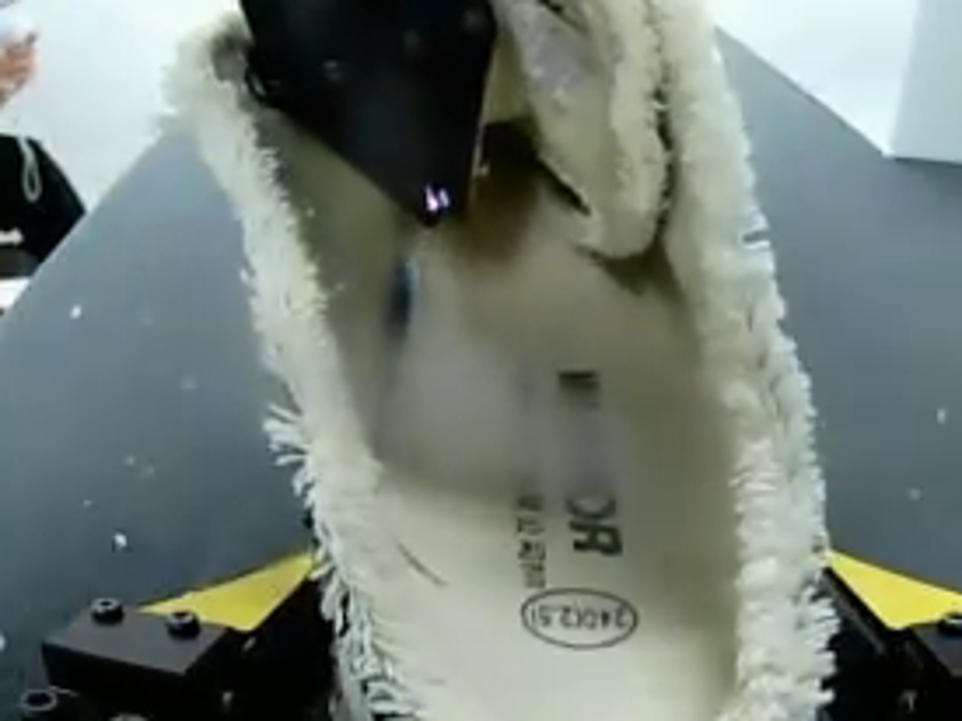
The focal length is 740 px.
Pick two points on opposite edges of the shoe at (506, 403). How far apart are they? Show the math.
Physical size ~ 7.2 cm
Edges: (291, 459), (785, 332)
Apparent size = sqrt((785 - 291)**2 + (459 - 332)**2) = 510 px
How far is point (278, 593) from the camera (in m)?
0.09
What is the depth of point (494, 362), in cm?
13.3
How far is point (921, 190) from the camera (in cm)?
32.0
